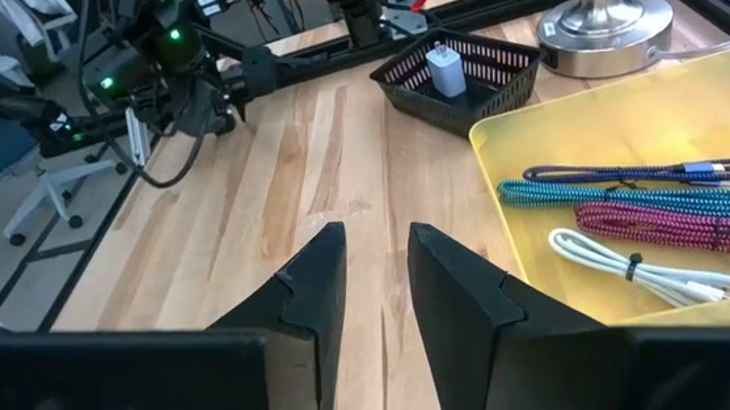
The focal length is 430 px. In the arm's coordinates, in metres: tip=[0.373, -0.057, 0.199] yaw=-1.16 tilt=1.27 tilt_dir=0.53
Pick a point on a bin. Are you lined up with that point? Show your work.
Bin: at (661, 147)
Spot straight below the gripper: below the image
Error right in the image ~ 0.195 m
Error up in the image ~ 0.216 m
Image right, in the arm's axes = (cos(yaw), sin(yaw)) = (cos(-1.16), sin(-1.16)) = (0.399, -0.917)
Image up, in the arm's axes = (-sin(yaw), cos(yaw)) = (0.917, 0.399)
Move = error right * image right + error up * image up = 0.195 * (0.399, -0.917) + 0.216 * (0.917, 0.399) = (0.276, -0.093) m
New position = tip + move = (0.373, -0.057) + (0.276, -0.093) = (0.649, -0.150) m
Distance to move = sqrt(0.276**2 + (-0.093)**2) = 0.291 m
Lined up (within 0.02 m)? 0.291 >= 0.02, so no
